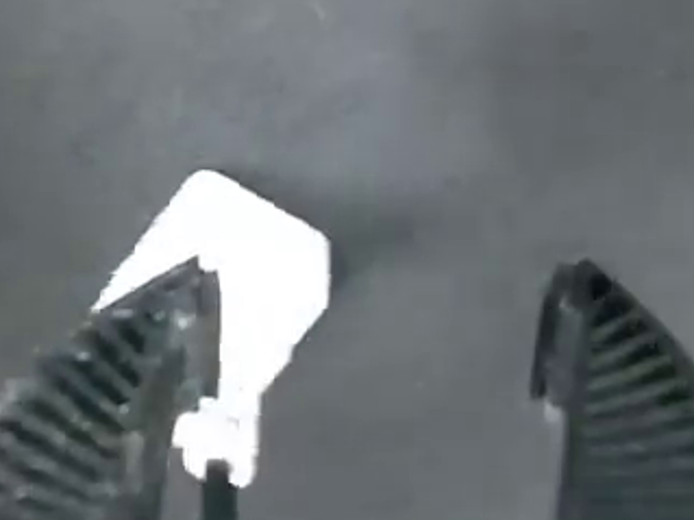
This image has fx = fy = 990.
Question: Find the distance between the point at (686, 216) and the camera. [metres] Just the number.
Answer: 0.189

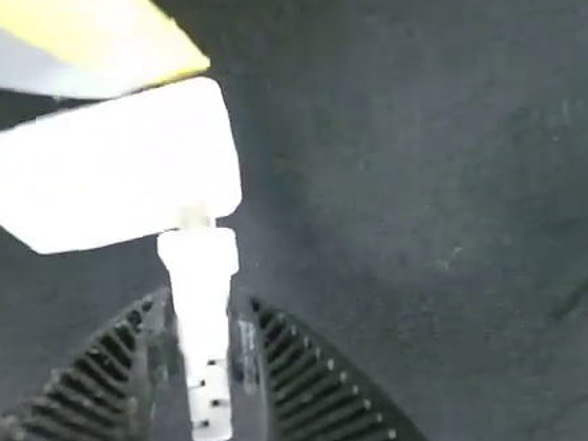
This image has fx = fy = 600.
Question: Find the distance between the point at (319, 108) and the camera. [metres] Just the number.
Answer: 0.170

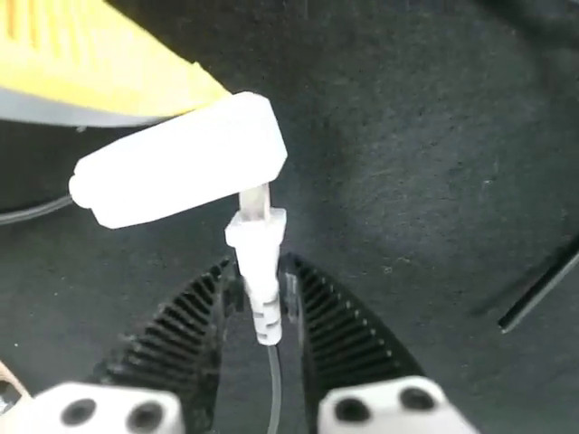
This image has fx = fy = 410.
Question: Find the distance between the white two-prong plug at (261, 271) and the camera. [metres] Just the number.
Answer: 0.121

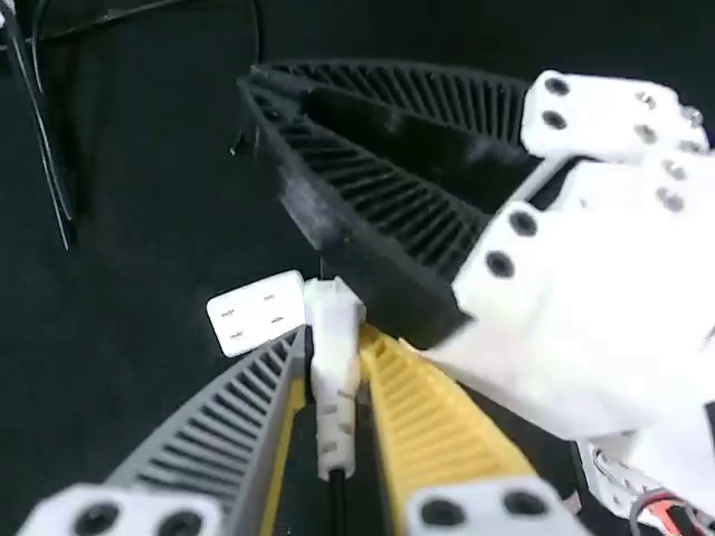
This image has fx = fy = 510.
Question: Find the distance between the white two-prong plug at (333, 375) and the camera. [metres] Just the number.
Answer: 0.121

